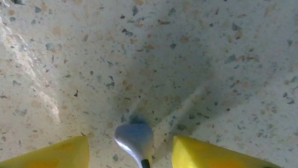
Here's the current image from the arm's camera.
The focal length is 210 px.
What is the pale earbud @ <134, 139>'s position relative to the fingertips, in the tool frame? No need to be exact. Write numbers in words.
Right: zero centimetres; up: one centimetre; back: one centimetre.
